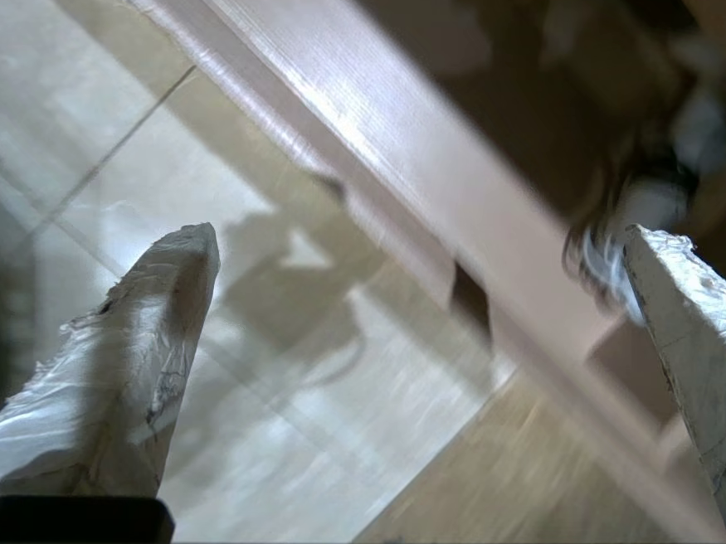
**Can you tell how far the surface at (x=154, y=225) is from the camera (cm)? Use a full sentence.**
The surface at (x=154, y=225) appears at a camera distance of 63.8 cm.

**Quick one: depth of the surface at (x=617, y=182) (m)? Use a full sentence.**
In this image, the depth of the surface at (x=617, y=182) is roughly 0.413 m.

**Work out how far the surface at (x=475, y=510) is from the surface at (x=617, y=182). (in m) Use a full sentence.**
A straight line from the surface at (x=475, y=510) to the surface at (x=617, y=182) would be 0.398 m long.

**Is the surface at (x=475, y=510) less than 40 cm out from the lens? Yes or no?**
No.

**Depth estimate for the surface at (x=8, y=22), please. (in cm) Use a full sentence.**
The surface at (x=8, y=22) has a depth from the camera of 58.5 cm.

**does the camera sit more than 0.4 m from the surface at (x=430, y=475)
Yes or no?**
Yes.

